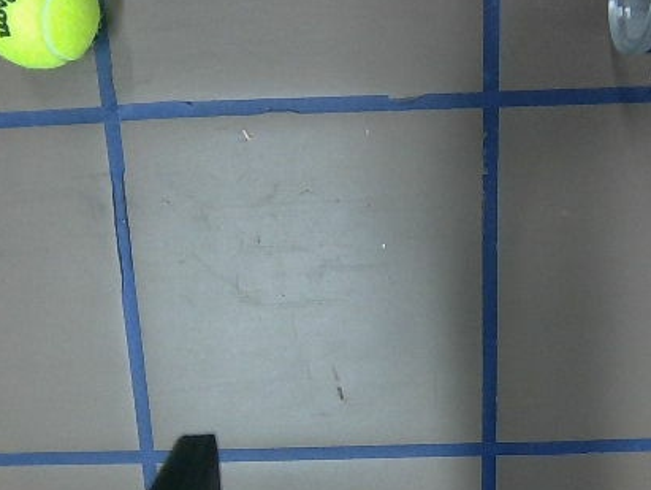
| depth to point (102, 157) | 48.9 cm |
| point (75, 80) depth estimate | 48.1 cm |
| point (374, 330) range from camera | 49.6 cm |
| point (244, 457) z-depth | 52.5 cm |
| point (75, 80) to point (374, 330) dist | 24.8 cm |
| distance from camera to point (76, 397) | 52.6 cm |
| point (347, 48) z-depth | 46.0 cm |
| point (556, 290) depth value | 47.8 cm |
